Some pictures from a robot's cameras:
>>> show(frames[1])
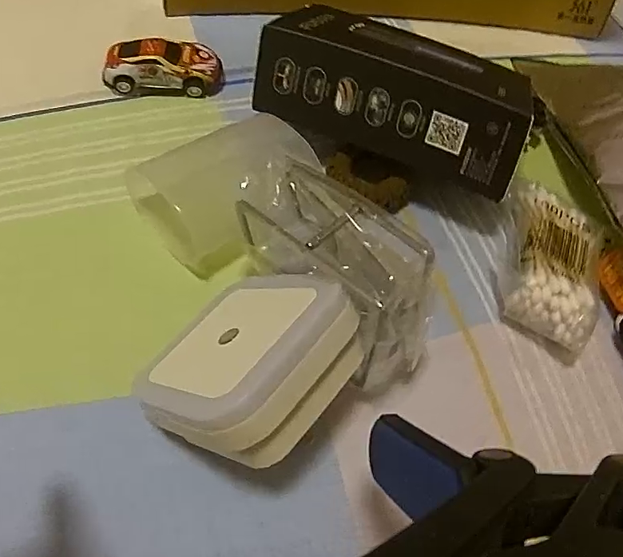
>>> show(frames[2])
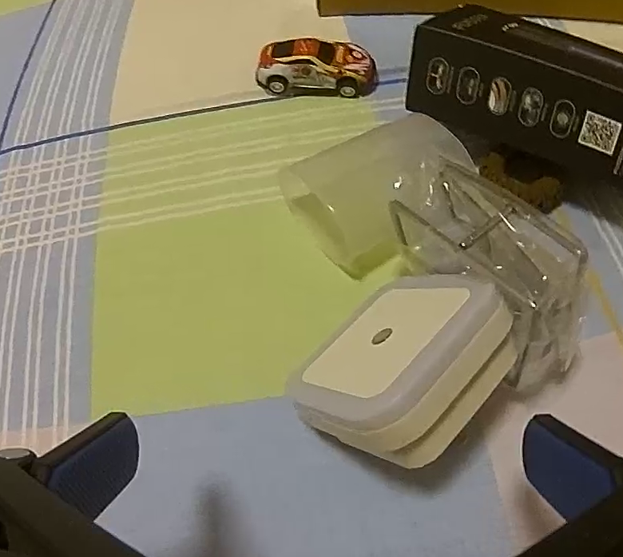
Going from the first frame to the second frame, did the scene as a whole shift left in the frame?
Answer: no
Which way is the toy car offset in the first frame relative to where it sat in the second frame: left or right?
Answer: left
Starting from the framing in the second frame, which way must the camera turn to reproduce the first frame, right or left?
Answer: right
